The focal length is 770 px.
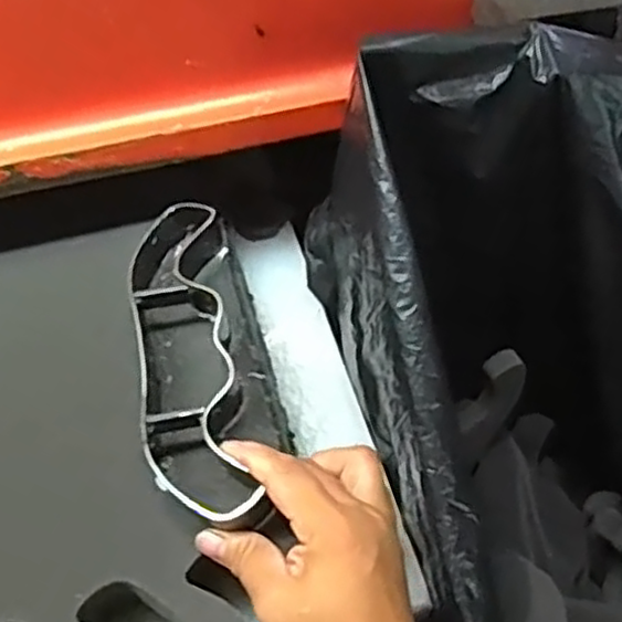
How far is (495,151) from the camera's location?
45.0cm

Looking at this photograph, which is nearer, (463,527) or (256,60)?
(463,527)

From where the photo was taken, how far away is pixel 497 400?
1.964 ft

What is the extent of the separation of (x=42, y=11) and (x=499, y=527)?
49.4 centimetres

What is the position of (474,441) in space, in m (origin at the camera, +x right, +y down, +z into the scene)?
(0.132, 0.106, 0.619)

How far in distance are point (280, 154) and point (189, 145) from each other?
0.528 ft

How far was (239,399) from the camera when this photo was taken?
44.7 cm

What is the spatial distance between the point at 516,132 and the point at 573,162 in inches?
1.48

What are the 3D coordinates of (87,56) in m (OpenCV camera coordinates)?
(-0.132, -0.151, 0.466)

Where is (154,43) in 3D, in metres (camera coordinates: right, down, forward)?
(-0.093, -0.158, 0.463)

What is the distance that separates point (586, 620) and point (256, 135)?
1.427 ft

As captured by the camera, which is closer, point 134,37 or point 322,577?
point 322,577

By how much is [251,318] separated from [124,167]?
0.126 metres

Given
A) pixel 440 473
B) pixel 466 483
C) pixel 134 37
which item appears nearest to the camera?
pixel 440 473

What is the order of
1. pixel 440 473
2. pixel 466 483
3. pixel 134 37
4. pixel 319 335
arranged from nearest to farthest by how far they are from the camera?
1. pixel 440 473
2. pixel 134 37
3. pixel 319 335
4. pixel 466 483

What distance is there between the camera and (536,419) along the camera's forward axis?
0.674 m

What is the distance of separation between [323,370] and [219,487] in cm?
13.9

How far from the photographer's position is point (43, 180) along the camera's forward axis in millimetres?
499

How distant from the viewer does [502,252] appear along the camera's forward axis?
530 mm

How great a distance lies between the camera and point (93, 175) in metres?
0.504

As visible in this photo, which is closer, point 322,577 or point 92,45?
point 322,577

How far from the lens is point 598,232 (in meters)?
0.467

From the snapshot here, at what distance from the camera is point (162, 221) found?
0.498 meters
